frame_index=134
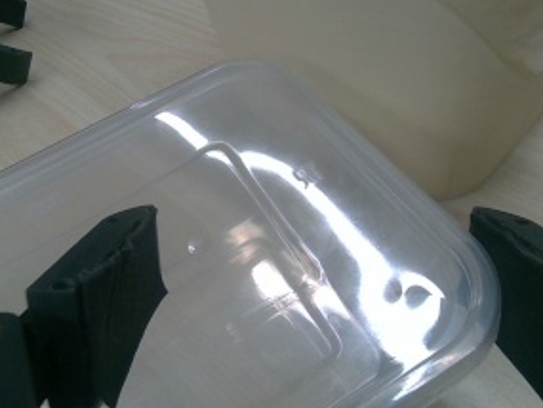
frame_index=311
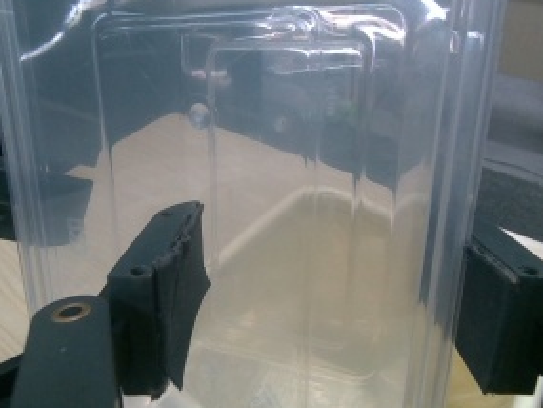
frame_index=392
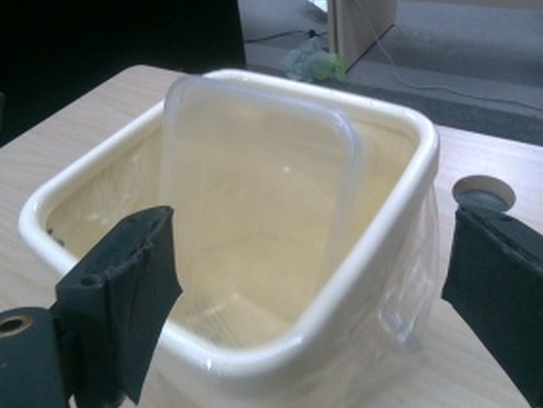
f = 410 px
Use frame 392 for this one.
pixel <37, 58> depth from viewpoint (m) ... 0.969
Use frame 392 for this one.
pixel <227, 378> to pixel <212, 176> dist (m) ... 0.150
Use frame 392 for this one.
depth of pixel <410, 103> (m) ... 1.634
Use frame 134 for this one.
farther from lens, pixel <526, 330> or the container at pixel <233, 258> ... container at pixel <233, 258>
